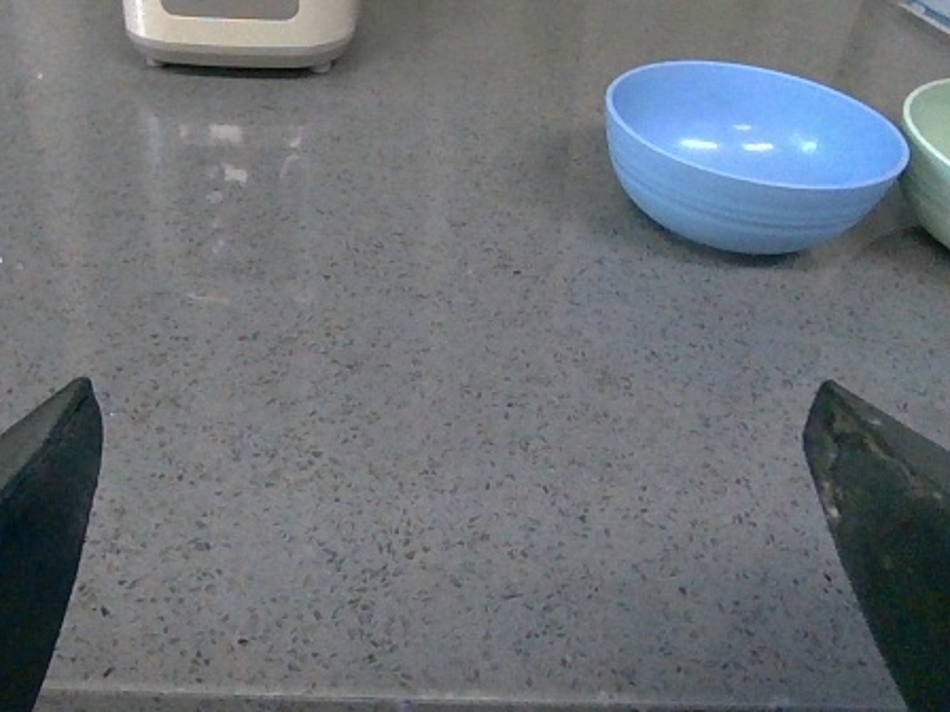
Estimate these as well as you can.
Estimate how far from the lens the blue bowl seen at <760, 162> is. Tell me briefly.
Answer: About 43.7 cm.
How much lateral travel brings the tool tip in line with the blue bowl seen at <760, 162>? Tell me briefly.
Answer: 19.6 cm to the right or so.
